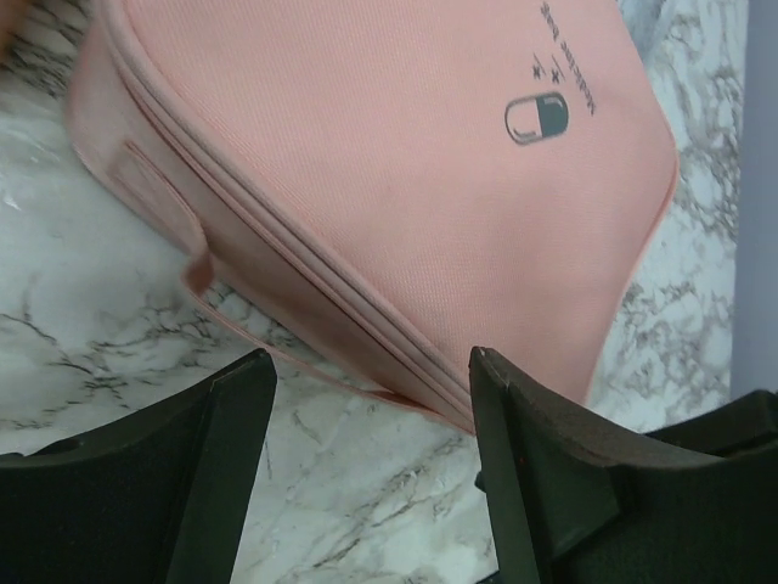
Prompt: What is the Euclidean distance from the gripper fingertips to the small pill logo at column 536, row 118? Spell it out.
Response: twelve centimetres

